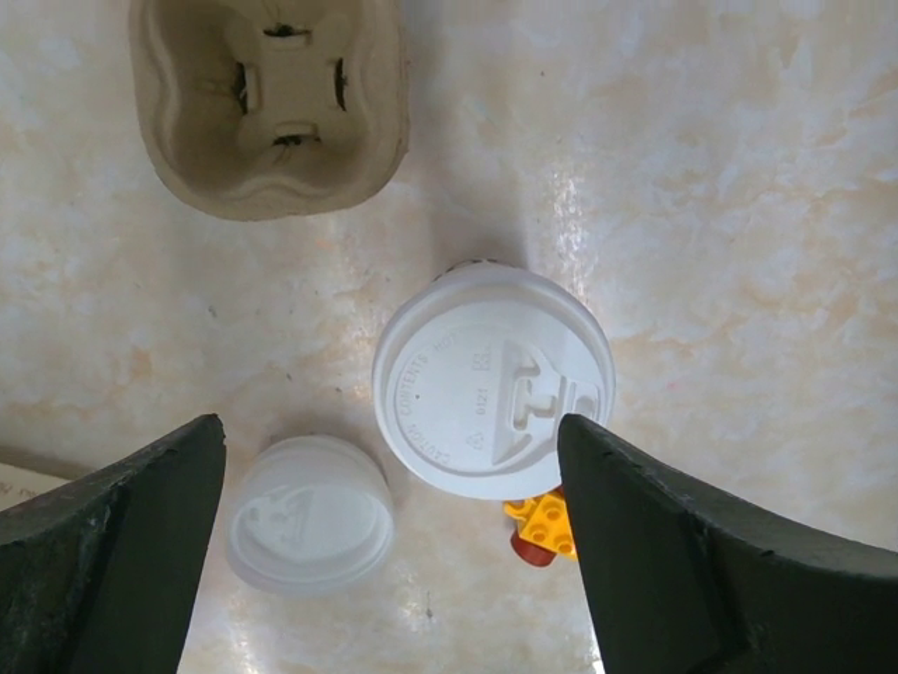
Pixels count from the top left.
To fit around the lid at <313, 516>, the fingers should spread 8.6 cm.
